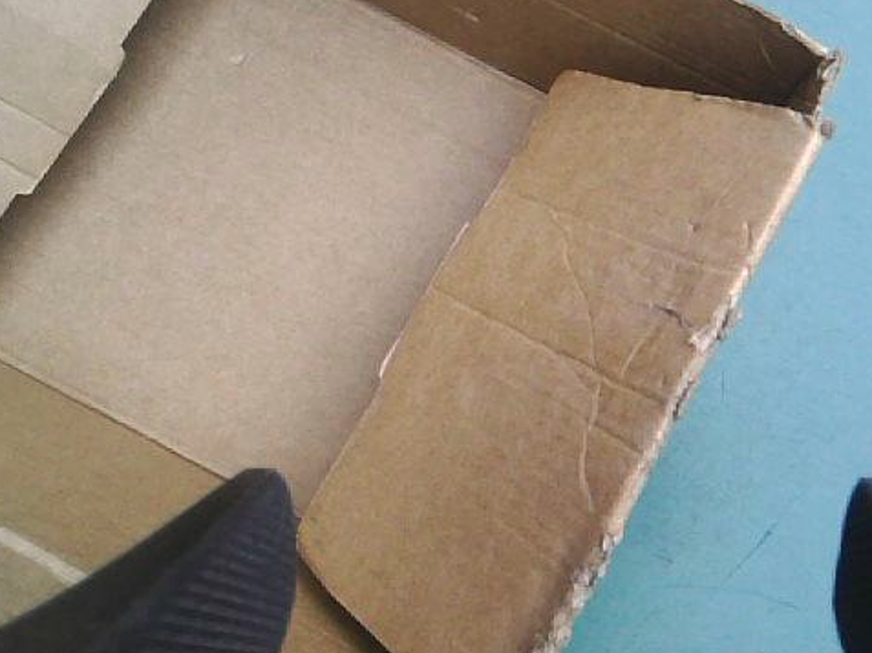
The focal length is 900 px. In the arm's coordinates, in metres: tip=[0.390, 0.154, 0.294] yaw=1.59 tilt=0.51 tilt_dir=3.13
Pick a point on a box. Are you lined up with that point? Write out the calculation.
Box: pixel (406, 222)
Spot straight below the gripper: (550, 473)
Error right in the image ~ -0.050 m
Error up in the image ~ 0.084 m
Image right, in the arm's axes = (cos(yaw), sin(yaw)) = (cos(1.59), sin(1.59)) = (-0.019, 1.000)
Image up, in the arm's axes = (-sin(yaw), cos(yaw)) = (-1.000, -0.019)
Move = error right * image right + error up * image up = -0.050 * (-0.019, 1.000) + 0.084 * (-1.000, -0.019) = (-0.083, -0.052) m
Goal = tip + move = (0.390, 0.154) + (-0.083, -0.052) = (0.307, 0.102) m
Length of the move = sqrt((-0.083)**2 + (-0.052)**2) = 0.098 m
Lined up (within 0.02 m)? 0.098 >= 0.02, so no
